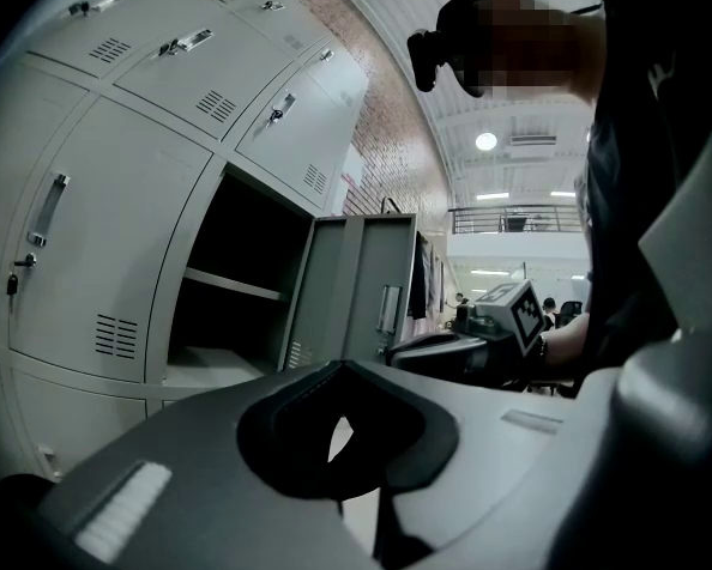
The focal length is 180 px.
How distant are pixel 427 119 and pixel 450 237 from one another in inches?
107.92

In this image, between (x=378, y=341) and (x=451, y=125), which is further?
(x=451, y=125)

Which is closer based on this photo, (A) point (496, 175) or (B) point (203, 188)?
(B) point (203, 188)

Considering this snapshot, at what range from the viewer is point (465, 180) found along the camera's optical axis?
381.8 cm

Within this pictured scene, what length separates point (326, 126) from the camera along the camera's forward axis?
0.442 meters

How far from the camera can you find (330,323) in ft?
1.232

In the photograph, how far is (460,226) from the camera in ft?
13.241

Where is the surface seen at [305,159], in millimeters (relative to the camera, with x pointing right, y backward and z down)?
(-131, -401, -326)

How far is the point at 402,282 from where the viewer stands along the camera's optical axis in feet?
1.114

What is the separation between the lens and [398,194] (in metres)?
1.965

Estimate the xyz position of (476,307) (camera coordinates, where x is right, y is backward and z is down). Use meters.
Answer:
(0.150, -0.203, 0.028)

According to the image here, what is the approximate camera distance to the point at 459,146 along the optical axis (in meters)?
3.277

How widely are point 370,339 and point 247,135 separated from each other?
1.605ft

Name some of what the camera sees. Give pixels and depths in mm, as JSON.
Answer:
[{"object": "door", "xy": [356, 284], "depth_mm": 374}]

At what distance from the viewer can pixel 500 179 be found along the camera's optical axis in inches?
130.13

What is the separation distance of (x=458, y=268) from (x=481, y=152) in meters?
2.923

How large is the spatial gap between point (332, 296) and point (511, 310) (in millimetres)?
313

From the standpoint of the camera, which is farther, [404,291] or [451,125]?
[451,125]
